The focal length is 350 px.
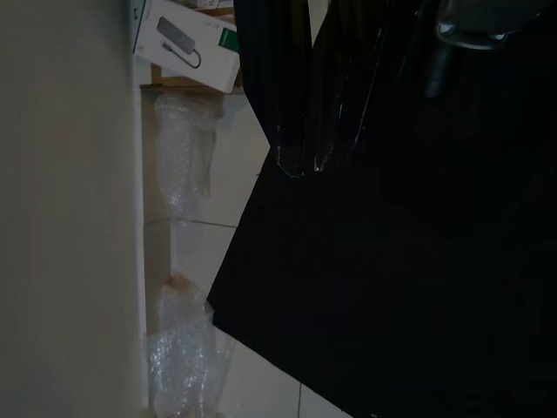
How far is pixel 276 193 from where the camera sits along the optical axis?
0.685 metres

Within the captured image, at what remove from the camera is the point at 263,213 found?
700 mm

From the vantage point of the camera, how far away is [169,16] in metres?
0.584

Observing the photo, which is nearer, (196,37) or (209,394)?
(196,37)

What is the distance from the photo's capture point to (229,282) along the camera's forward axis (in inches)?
29.38

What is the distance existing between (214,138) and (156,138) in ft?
0.395

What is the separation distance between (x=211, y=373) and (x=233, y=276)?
0.745 feet

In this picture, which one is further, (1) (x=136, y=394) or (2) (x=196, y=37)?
(1) (x=136, y=394)

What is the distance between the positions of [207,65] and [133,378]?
63.4 centimetres

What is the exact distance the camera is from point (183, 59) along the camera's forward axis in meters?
0.587

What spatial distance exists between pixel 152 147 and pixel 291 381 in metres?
0.580

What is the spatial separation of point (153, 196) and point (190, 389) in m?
0.432

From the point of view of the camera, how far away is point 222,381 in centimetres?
78.2

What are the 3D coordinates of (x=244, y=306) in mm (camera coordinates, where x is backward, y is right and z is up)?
(-743, -70, -193)

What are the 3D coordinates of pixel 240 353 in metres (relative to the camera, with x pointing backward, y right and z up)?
(-0.768, -0.082, -0.306)

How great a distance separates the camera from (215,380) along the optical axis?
0.773 metres

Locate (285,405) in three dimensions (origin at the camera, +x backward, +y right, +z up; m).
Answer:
(-0.763, 0.017, -0.419)

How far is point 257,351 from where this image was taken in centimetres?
75.5

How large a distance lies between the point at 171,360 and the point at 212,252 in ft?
0.825

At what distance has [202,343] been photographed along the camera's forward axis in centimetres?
75.3
